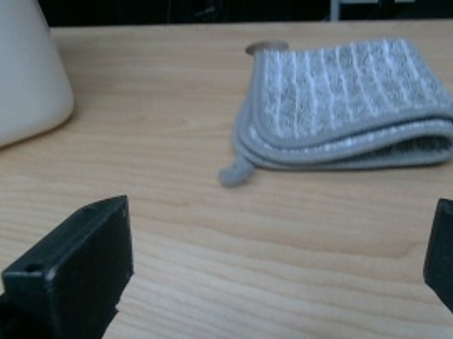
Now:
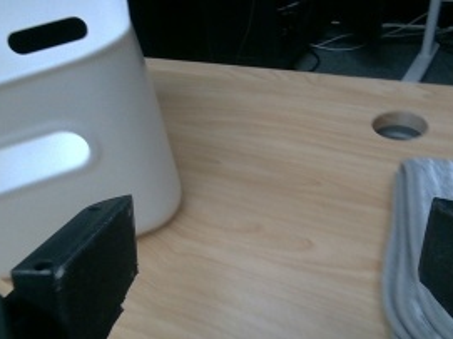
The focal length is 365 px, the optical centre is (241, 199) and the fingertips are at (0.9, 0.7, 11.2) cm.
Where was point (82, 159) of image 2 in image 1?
out of view
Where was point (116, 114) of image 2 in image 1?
out of view
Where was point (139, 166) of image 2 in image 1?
[23, 54]
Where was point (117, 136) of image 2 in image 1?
out of view
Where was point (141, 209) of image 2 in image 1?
[32, 101]
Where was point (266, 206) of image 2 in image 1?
[151, 106]
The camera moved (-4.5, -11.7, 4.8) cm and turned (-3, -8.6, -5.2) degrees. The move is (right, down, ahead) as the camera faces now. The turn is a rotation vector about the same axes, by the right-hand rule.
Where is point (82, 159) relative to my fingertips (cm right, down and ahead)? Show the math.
In image 1: out of view, so can't triangulate
Depth by eye: about 22.4 cm
Right of the camera = (x - centre x) * depth / focal length = (82 - 241) * 22.4 / 365 = -9.8 cm
Down from the camera = (y - centre y) * depth / focal length = (159 - 199) * 22.4 / 365 = -2.5 cm
From the fingertips = (right, down, depth) - fingertips = (-9.8, -2.5, 22.4) - (0.9, 0.7, 11.2) = (-10.7, -3.2, 11.2) cm
Would closing now pinch that exact spot? no
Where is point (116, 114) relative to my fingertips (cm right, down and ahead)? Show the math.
In image 1: out of view, so can't triangulate
Depth by eye: about 21.1 cm
Right of the camera = (x - centre x) * depth / focal length = (116 - 241) * 21.1 / 365 = -7.2 cm
Down from the camera = (y - centre y) * depth / focal length = (114 - 199) * 21.1 / 365 = -4.9 cm
From the fingertips = (right, down, depth) - fingertips = (-7.2, -4.9, 21.1) - (0.9, 0.7, 11.2) = (-8.1, -5.6, 9.9) cm
Would closing now pinch that exact spot? no
